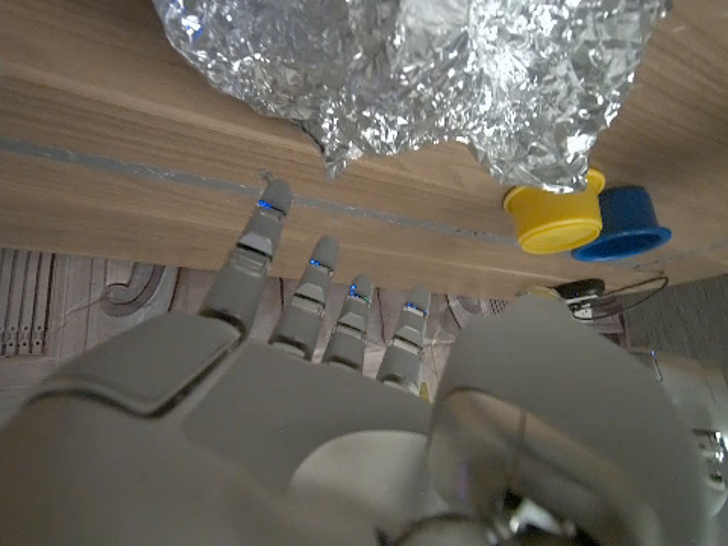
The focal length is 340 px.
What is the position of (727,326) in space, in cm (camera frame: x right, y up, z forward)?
(125.8, -17.4, 116.7)

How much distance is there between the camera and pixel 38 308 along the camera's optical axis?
1.415 feet

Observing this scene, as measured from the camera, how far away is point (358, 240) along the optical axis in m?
0.450

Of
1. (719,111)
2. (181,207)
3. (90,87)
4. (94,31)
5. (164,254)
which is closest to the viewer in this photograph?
(94,31)

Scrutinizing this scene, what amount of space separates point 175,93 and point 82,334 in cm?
38.8

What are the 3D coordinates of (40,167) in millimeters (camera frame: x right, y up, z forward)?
(-271, 81, 284)

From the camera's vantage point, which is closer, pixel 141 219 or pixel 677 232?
pixel 141 219

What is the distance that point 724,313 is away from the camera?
3.876 ft

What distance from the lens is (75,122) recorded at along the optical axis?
23.7cm

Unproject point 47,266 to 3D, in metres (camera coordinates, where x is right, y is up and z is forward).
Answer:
(-0.420, 0.008, 0.446)

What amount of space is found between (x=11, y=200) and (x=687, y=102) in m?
0.579

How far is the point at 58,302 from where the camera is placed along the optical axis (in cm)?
44.1

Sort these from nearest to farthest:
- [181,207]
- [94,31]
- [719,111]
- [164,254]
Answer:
1. [94,31]
2. [719,111]
3. [181,207]
4. [164,254]

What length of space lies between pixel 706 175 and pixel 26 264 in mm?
783

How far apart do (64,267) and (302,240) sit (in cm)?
32.6

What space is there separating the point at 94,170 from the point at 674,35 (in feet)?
1.366

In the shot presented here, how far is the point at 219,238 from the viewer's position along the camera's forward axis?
17.14 inches

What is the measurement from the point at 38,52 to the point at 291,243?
28.9 cm

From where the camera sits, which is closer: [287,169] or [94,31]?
[94,31]

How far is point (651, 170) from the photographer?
0.323m

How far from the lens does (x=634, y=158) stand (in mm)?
302

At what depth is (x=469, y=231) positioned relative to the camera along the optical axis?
441mm

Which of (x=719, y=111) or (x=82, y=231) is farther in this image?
(x=82, y=231)
